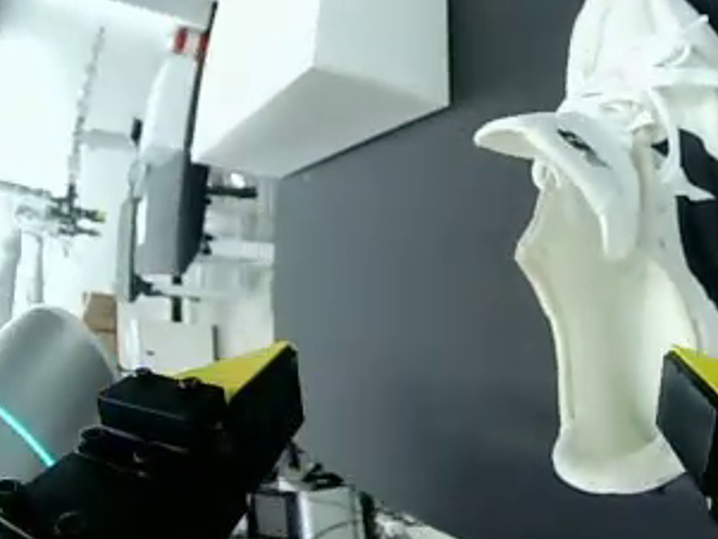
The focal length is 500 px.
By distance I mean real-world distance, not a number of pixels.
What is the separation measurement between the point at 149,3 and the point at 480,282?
4.880 m

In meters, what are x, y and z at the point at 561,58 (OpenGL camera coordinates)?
(0.145, 0.153, -0.323)

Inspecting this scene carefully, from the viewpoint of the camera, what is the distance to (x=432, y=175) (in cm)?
44.9

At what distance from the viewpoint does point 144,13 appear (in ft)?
13.281

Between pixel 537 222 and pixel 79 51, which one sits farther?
pixel 79 51

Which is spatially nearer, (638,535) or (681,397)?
(681,397)

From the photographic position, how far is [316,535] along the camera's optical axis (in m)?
1.746

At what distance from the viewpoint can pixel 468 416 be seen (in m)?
0.408

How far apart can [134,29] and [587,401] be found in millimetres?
4948

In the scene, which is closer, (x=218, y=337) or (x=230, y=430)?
(x=230, y=430)

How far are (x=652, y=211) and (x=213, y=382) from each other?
0.558 feet

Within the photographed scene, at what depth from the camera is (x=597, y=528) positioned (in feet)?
0.978

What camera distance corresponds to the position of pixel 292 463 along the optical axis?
2.092m

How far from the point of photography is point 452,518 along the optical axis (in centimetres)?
42.8

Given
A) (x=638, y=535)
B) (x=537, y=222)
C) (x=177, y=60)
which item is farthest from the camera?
(x=177, y=60)

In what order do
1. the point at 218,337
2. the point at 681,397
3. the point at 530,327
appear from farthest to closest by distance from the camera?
1. the point at 218,337
2. the point at 530,327
3. the point at 681,397

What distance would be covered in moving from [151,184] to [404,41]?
185.9 centimetres

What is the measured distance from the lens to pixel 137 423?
79mm

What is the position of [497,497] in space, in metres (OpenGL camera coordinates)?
(0.102, -0.193, -0.380)

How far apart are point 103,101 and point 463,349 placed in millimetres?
4539

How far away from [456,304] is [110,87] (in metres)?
4.565

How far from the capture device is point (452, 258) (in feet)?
1.395

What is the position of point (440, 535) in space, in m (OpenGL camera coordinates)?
(0.221, -0.936, -1.577)
